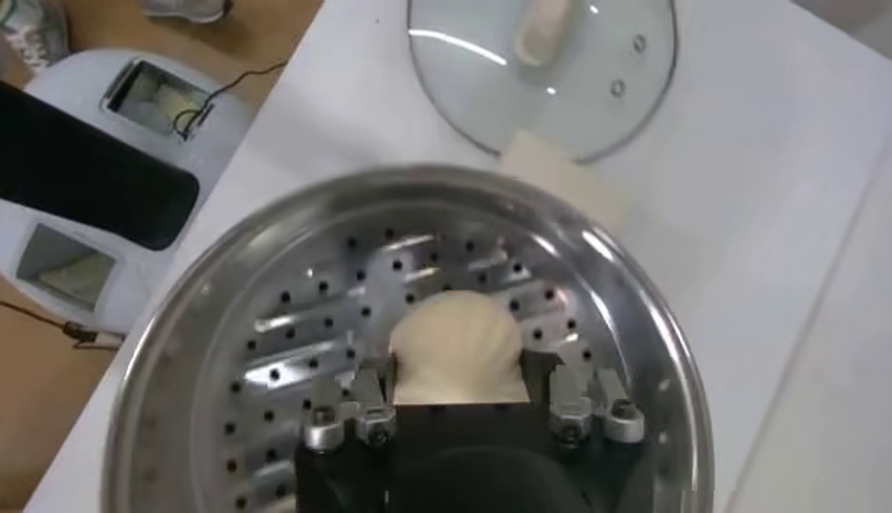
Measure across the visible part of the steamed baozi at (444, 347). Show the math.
Physical size ≈ 6.8 cm
Edges: (389, 350), (521, 344)
Size in the image = sqrt((521 - 389)^2 + (350 - 344)^2) = 132 px
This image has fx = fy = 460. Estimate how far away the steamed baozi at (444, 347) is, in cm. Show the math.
Depth = focal length * physical size / size in the image = 460 * 6.8 / 132 = 23.7 cm
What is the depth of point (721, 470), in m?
0.46
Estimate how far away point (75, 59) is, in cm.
94.2
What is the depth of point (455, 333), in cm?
23.2
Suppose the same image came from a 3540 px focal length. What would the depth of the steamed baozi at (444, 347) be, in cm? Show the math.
Depth = focal length * physical size / size in the image = 3540 * 6.8 / 132 = 182.4 cm
